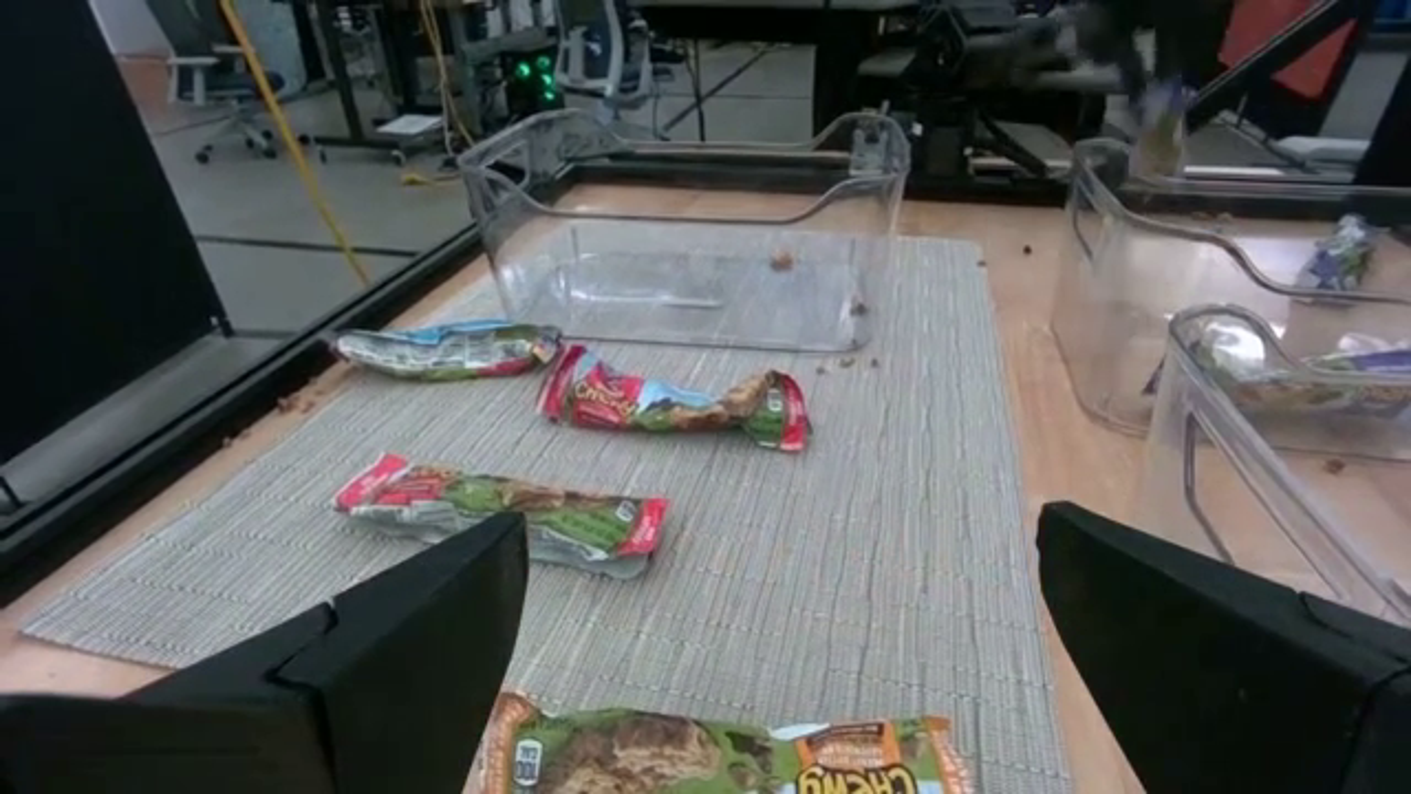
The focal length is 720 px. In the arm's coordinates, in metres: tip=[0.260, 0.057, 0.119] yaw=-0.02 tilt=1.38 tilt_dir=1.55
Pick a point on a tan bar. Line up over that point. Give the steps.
Tan bar: at (728, 759)
Where the gripper would land: below the picture
Offset right in the picture ≈ -0.007 m
Offset up in the picture ≈ 0.035 m
Picture right, in the arm's axes = (cos(yaw), sin(yaw)) = (cos(-0.02), sin(-0.02)) = (1.000, -0.020)
Picture up, in the arm's axes = (-sin(yaw), cos(yaw)) = (0.020, 1.000)
Move = offset right × picture right + offset up × picture up = -0.007 × (1.000, -0.020) + 0.035 × (0.020, 1.000) = (-0.006, 0.035) m
New position = tip + move = (0.260, 0.057) + (-0.006, 0.035) = (0.254, 0.092) m
Distance to move = √((-0.006)² + 0.035²) = 0.036 m
Lined up already (within 0.02 m)? 0.036 ≥ 0.02, so no
